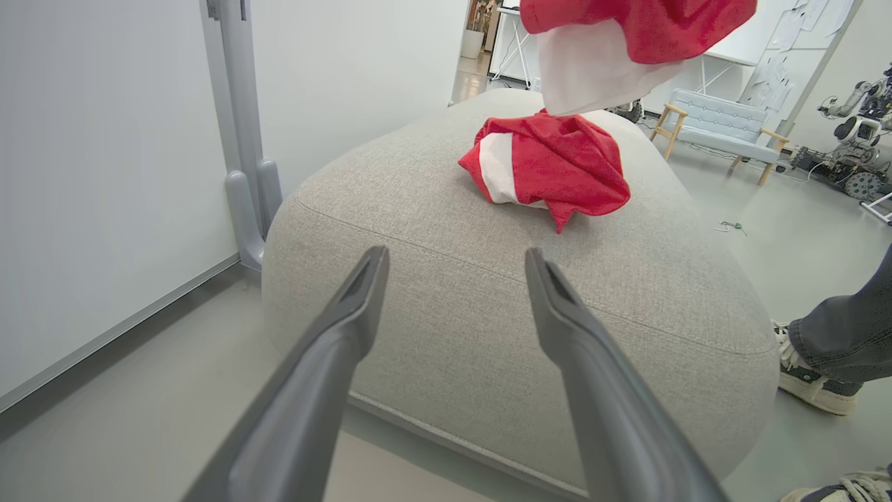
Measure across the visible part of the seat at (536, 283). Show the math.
Real size ≈ 50.3 cm
Edges: (302, 184), (777, 385)
Size in pixels = √((777 - 302)² + (385 - 184)²) = 516 px
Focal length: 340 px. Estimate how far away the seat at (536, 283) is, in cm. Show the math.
Distance from the camera = focal length · real size / size in pixels = 340 · 50.3 / 516 = 33.1 cm
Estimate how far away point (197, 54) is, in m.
0.448
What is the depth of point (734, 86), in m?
3.130
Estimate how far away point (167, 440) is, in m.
0.419
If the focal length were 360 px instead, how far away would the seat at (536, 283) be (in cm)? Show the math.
Distance from the camera = focal length · real size / size in pixels = 360 · 50.3 / 516 = 35.1 cm
